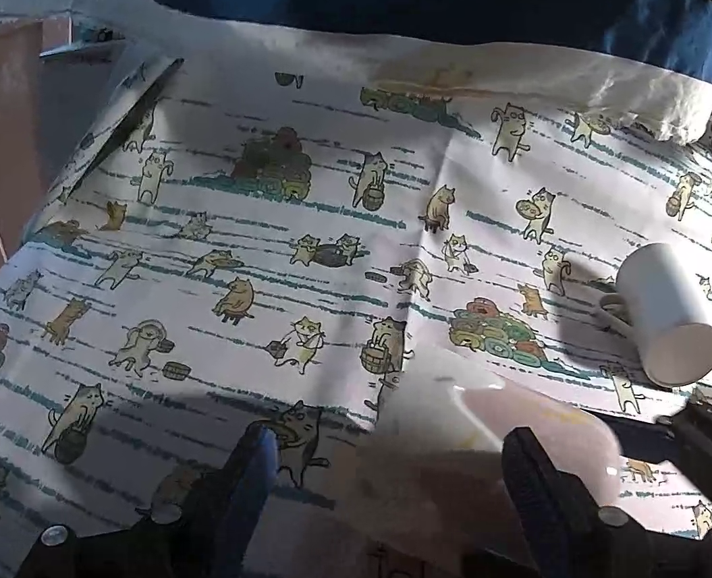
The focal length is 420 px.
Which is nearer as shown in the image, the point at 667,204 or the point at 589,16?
the point at 589,16

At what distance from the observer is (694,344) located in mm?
234

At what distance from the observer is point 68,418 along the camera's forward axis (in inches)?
7.02

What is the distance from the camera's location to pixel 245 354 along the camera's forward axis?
0.778ft

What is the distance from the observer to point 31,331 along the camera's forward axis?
0.216 m

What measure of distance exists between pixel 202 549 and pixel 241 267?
252 millimetres

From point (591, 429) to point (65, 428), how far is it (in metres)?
0.250

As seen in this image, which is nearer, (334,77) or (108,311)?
(108,311)

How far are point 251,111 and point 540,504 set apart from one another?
0.362 metres

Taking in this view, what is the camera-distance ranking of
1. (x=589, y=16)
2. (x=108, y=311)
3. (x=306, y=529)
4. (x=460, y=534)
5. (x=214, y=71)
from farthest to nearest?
(x=214, y=71), (x=108, y=311), (x=589, y=16), (x=306, y=529), (x=460, y=534)

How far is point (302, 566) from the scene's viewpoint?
5.72 inches

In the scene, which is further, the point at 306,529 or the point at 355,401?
the point at 355,401

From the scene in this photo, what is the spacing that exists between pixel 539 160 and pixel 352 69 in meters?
0.185

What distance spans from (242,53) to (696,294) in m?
0.391

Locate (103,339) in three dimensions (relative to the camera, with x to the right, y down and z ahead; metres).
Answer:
(-0.159, 0.028, 0.225)

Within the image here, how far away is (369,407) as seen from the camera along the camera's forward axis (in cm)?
21.9

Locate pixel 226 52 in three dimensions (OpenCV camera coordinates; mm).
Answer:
(-97, -175, 260)

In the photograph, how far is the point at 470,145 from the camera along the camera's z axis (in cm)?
33.7

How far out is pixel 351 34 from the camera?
0.250 meters

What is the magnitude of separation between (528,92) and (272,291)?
0.718ft

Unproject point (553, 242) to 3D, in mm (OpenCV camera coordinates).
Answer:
(186, -47, 361)

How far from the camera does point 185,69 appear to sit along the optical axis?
30.4cm

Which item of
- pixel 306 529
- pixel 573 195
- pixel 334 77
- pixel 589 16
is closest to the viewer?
pixel 306 529
